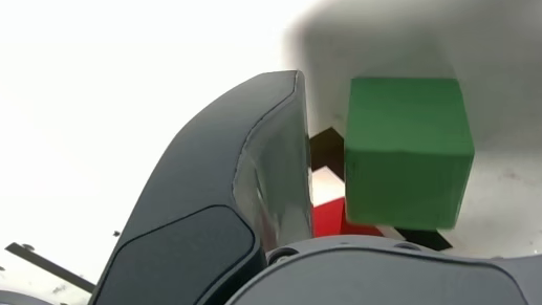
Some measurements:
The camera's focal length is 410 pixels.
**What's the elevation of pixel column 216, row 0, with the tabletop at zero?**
about 0 mm

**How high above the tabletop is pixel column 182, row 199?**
about 88 mm

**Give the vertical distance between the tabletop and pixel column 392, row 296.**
about 105 mm

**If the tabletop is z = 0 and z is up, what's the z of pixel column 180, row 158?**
about 77 mm

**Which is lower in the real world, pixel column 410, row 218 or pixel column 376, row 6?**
pixel column 376, row 6

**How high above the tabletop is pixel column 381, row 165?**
about 40 mm

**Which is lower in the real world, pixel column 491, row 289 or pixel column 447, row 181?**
pixel column 447, row 181

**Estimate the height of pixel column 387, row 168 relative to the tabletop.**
about 40 mm

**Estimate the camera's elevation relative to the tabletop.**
about 132 mm

